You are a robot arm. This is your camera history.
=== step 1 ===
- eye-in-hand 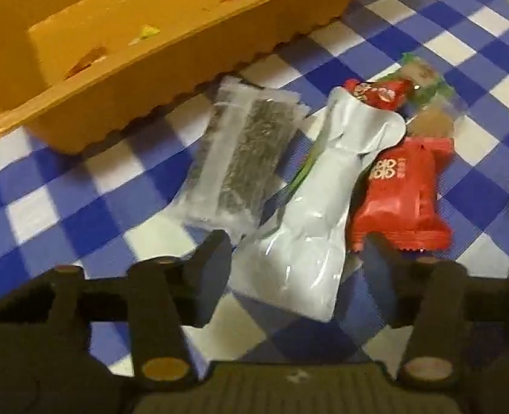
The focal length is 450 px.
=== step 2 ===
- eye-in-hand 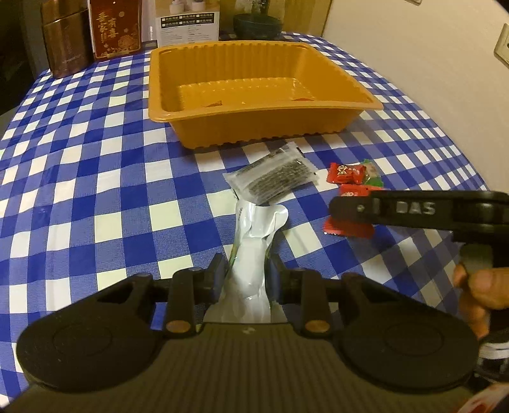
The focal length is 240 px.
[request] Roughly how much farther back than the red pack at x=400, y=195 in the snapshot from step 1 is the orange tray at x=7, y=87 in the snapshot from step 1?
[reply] About 3.8 cm
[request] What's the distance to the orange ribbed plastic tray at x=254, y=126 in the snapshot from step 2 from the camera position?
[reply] About 24.4 cm
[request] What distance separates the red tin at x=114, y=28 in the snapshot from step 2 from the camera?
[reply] About 33.6 cm
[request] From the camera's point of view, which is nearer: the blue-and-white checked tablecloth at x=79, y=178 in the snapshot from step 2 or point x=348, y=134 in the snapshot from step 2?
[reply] The blue-and-white checked tablecloth at x=79, y=178 in the snapshot from step 2
